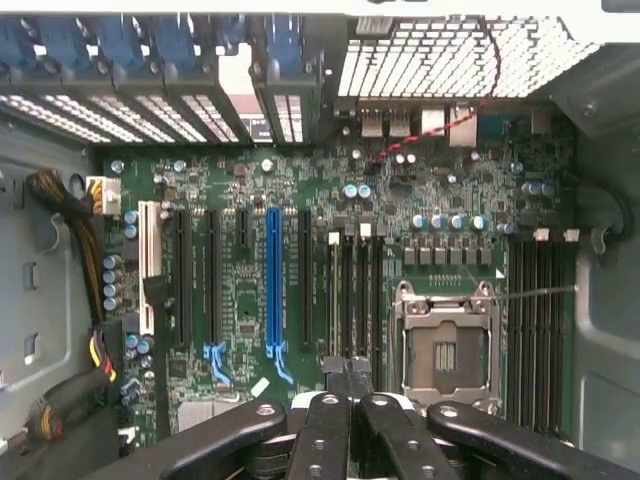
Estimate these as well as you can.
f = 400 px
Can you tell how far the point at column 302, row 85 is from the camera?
159 mm
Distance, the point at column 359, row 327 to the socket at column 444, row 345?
59 mm
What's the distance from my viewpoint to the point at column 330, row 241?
247 mm
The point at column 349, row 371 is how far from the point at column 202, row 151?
186 mm
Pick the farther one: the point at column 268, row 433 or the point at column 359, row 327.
the point at column 359, row 327
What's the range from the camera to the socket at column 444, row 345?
267 mm
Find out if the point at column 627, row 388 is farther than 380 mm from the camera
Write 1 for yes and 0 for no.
0
